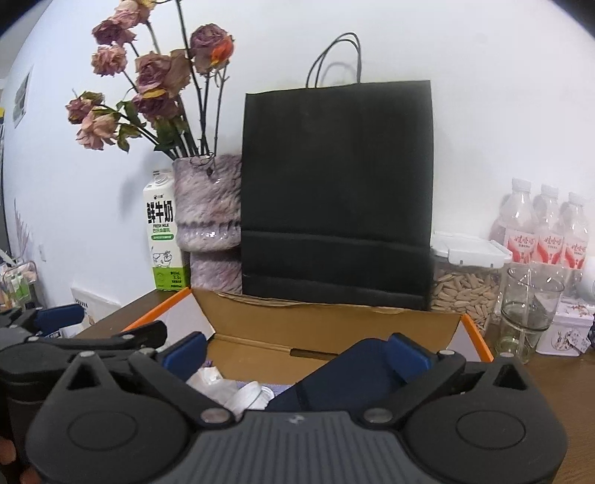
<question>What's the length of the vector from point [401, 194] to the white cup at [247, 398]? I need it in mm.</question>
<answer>267 mm.</answer>
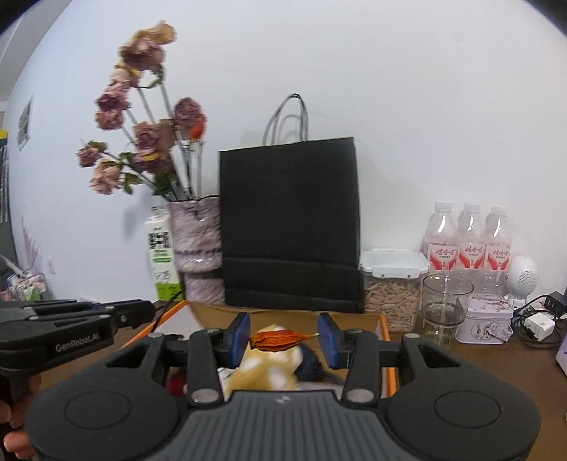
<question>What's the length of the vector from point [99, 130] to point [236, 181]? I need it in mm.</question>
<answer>705 mm.</answer>
